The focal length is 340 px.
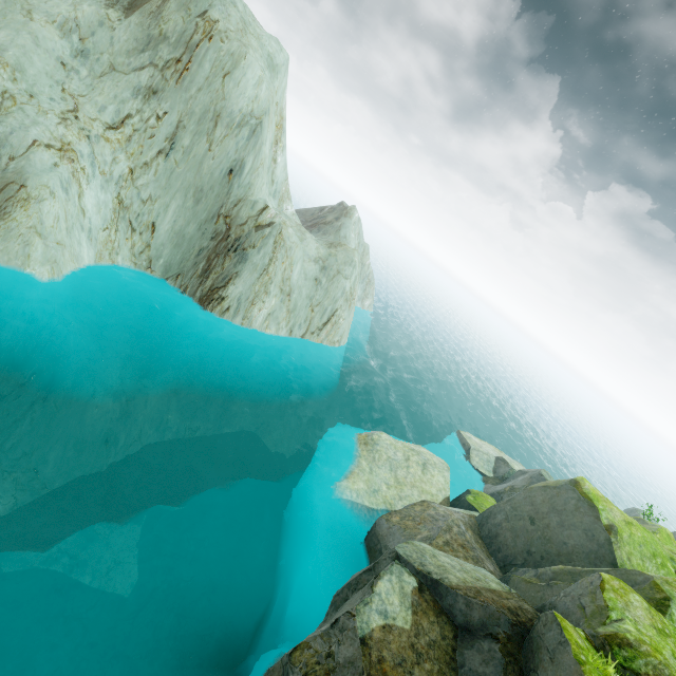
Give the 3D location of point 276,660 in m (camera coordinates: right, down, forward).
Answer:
(-1.58, 8.23, 8.62)

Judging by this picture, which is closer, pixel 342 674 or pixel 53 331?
pixel 342 674

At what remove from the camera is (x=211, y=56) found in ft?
54.6

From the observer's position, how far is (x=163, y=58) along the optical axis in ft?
53.3

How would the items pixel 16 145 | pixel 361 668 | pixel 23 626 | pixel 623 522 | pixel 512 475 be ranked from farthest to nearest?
pixel 512 475
pixel 16 145
pixel 623 522
pixel 23 626
pixel 361 668

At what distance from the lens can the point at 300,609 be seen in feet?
35.6

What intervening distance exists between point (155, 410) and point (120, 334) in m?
4.49

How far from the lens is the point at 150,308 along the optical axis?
1905cm

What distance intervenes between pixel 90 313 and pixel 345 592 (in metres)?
16.2

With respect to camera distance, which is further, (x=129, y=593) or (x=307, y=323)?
(x=307, y=323)

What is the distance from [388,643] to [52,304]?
17077mm

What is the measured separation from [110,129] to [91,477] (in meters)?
17.0

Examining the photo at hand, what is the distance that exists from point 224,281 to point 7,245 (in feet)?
29.2

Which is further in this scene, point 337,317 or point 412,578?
point 337,317

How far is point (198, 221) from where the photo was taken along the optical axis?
741 inches

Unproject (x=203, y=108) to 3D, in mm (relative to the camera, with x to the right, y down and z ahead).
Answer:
(-6842, -11672, 17172)

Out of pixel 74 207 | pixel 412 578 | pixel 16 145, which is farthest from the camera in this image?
pixel 74 207

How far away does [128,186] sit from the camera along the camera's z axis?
16.9 m

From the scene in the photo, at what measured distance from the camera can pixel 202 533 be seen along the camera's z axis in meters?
13.6

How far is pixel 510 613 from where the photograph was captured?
290 inches

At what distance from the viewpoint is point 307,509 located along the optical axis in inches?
554

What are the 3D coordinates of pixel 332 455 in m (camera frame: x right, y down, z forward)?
(-0.29, 5.90, 16.94)

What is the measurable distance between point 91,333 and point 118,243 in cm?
488
